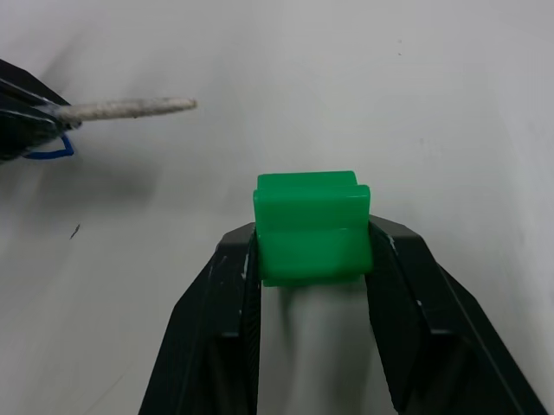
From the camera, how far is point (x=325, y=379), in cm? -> Maybe 8.9 cm.
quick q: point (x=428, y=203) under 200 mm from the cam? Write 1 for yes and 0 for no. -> 1
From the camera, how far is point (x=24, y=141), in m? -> Approximately 0.103 m.
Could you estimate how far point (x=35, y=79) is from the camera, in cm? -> Approximately 11.0 cm.
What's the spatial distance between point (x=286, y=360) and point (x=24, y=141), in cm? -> I'd say 10.3 cm.
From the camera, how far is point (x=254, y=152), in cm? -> Looks like 13.6 cm.
